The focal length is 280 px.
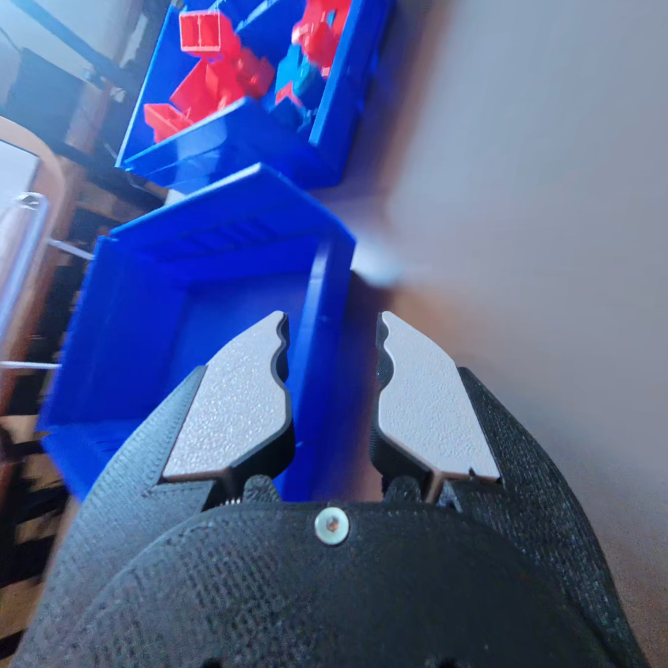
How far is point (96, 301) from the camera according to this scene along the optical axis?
0.30 meters

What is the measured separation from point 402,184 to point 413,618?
0.24 meters

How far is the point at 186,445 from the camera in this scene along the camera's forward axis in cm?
6.7

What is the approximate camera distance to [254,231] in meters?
0.21

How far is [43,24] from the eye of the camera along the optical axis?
0.43m

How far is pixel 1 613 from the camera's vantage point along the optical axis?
2.15 m

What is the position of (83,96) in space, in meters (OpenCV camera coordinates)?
(-1.443, -1.369, 1.614)

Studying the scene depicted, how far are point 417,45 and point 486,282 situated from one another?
225 mm

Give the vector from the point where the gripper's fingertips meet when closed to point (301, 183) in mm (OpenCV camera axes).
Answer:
(-30, -134, 121)

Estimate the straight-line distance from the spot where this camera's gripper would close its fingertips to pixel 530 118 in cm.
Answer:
17.6

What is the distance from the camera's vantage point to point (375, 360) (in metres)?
0.20

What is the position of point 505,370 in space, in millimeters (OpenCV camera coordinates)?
(94, 20, 154)

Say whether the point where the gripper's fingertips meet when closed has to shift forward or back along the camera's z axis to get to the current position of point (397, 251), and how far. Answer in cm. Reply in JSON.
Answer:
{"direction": "forward", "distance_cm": 6.4}

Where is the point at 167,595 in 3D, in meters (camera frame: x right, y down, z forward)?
(-0.025, 0.039, 0.042)

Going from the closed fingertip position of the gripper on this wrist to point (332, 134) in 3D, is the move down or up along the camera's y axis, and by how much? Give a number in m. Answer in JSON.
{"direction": "up", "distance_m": 0.149}

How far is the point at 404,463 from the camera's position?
6.7 centimetres

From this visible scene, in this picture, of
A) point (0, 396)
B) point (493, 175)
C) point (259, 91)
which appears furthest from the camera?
point (0, 396)

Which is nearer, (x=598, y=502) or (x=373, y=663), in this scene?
(x=373, y=663)

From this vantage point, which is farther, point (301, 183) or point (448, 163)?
point (301, 183)

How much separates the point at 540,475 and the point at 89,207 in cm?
180.9

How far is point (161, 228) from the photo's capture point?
9.73 inches

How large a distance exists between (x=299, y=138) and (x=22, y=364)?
0.38m

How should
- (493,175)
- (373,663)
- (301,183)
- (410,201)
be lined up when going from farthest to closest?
1. (301,183)
2. (410,201)
3. (493,175)
4. (373,663)

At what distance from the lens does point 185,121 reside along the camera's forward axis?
334 millimetres

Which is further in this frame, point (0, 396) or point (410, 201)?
point (0, 396)

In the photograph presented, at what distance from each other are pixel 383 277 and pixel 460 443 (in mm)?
158

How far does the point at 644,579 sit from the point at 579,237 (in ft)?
0.50
